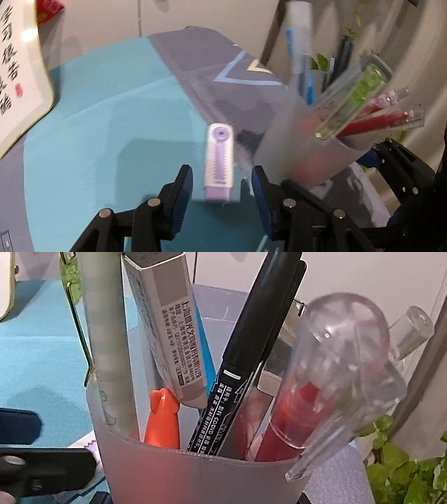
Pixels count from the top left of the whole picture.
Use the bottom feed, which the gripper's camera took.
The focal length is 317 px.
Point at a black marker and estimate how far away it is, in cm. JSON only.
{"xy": [253, 340], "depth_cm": 9.5}
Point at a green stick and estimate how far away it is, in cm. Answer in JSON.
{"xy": [105, 321], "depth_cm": 7.0}
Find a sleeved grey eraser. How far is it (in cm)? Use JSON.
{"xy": [162, 305], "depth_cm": 7.1}
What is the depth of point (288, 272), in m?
0.087
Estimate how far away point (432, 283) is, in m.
0.482
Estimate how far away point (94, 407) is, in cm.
8.6
